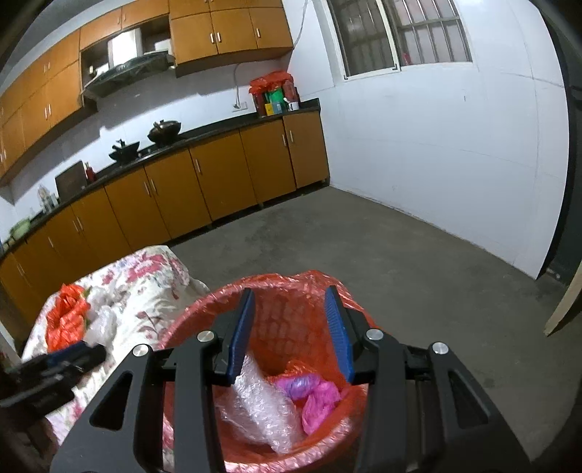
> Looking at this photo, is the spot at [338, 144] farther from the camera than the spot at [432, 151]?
Yes.
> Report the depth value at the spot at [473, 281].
Roughly 0.759 m from the viewpoint.
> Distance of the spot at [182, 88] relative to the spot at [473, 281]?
Close to 2.652 m.
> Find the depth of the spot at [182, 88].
Around 1.643 m.
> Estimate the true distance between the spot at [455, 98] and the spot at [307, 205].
Around 1.382 m, point to point.
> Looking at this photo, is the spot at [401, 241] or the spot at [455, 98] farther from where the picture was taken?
The spot at [401, 241] is further.
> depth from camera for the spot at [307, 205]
1.843 m, roughly.
